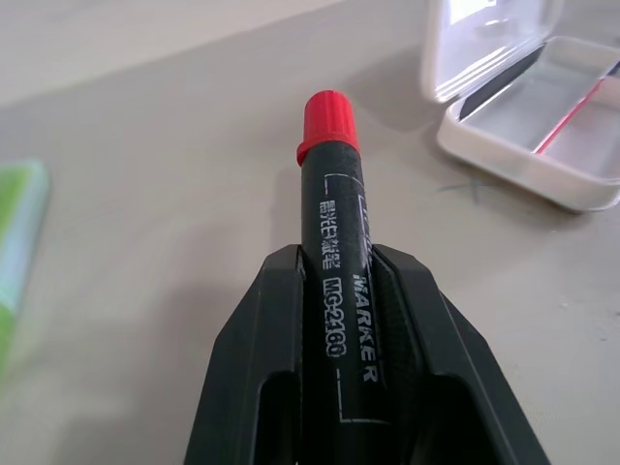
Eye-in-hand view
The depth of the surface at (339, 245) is 8.5 centimetres.
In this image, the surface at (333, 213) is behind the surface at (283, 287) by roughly 2.1 centimetres.
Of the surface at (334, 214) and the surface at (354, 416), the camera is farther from the surface at (334, 214).
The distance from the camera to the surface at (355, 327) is 7.2 centimetres.
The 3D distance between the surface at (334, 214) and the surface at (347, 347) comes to 3.5 centimetres.
